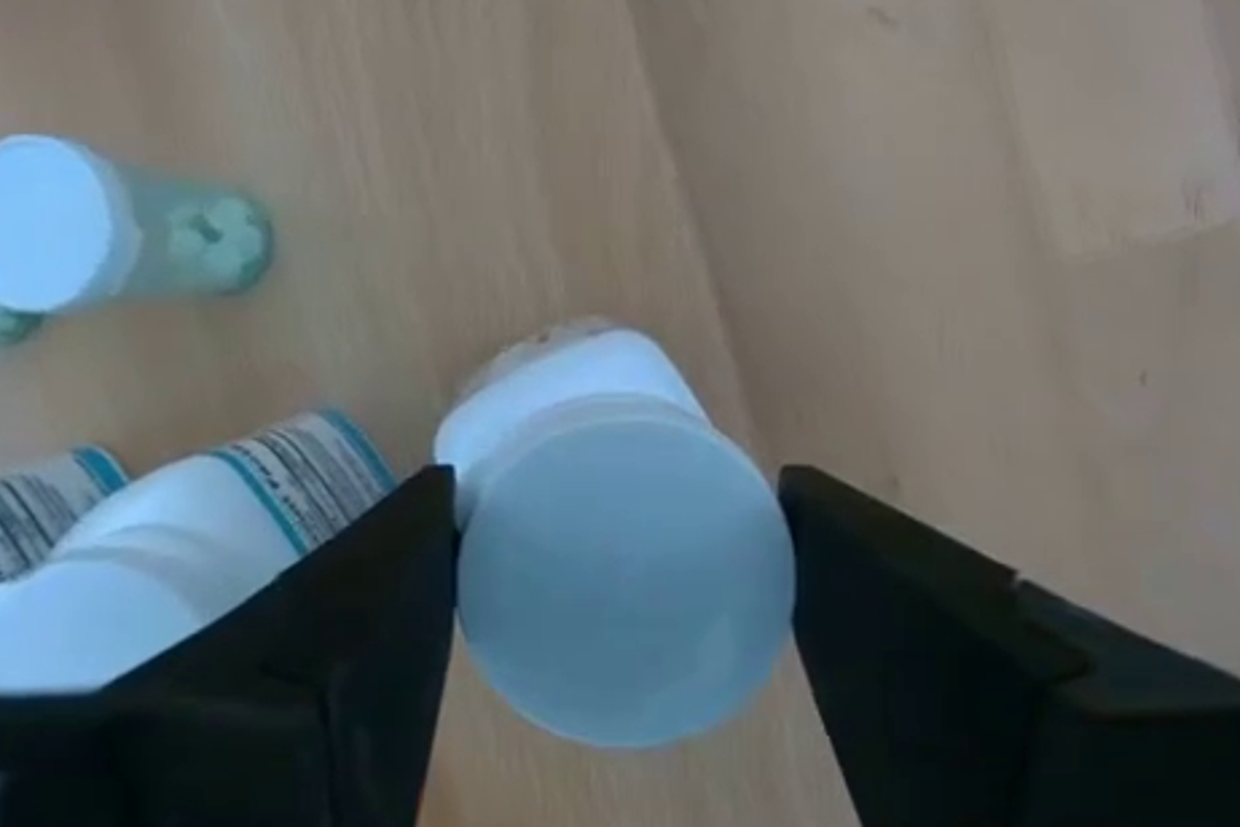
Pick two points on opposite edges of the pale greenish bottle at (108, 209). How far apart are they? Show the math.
Physical size ≈ 2.2 cm
Edge pixels: (108, 157), (108, 299)
Size in the image = 299 − 157 = 142 px
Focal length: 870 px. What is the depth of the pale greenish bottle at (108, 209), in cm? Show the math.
Depth = focal length × physical size / size in the image = 870 × 2.2 / 142 = 13.5 cm
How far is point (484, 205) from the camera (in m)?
0.182
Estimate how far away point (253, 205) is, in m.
0.187
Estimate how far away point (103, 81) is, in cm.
19.0
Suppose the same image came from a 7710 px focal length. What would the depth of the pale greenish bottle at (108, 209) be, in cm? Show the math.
Depth = focal length × physical size / size in the image = 7710 × 2.2 / 142 = 119.5 cm
